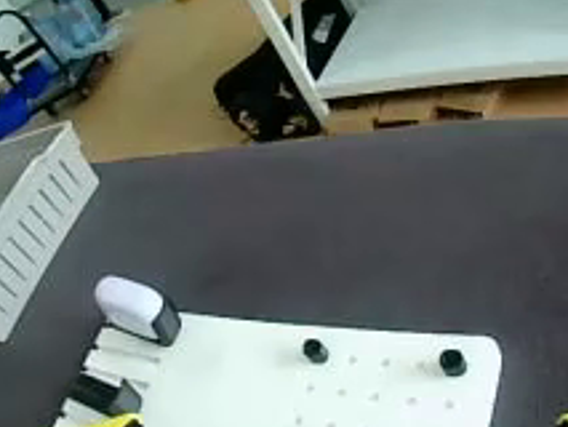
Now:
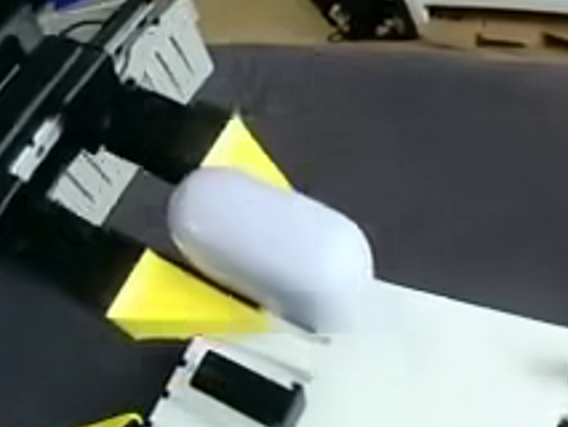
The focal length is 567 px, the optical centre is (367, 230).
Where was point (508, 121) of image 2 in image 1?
[290, 188]
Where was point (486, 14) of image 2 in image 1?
[381, 99]
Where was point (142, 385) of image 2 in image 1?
[48, 417]
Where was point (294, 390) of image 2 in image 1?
[123, 387]
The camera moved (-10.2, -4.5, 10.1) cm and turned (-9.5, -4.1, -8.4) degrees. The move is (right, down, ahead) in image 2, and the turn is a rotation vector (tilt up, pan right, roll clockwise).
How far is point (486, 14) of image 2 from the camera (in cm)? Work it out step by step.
Match in image 1: (381, 99)
Lens distortion: too large to triangulate
Estimated depth ≈ 154.7 cm
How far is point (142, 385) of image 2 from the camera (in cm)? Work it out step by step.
Match in image 1: (48, 417)
Lens distortion: too large to triangulate
Estimated depth ≈ 30.1 cm
